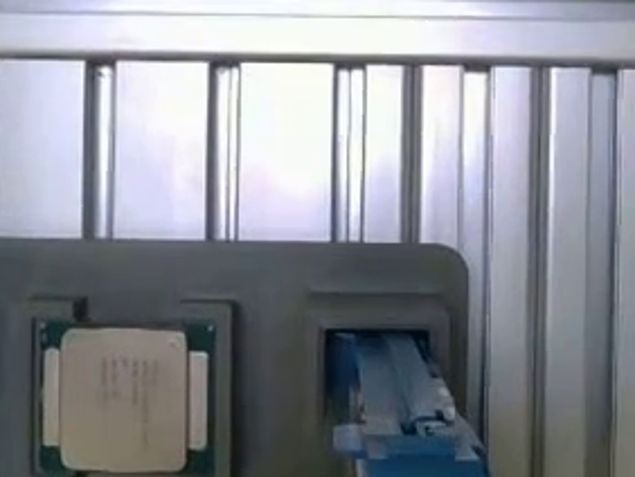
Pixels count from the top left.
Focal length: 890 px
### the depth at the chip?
10.3 in.

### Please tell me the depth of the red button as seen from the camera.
Red button not visible.

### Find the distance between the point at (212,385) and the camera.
10.3 in.

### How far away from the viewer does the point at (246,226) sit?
11.0 in.

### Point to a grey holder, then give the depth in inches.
(280,284), 10.7 in

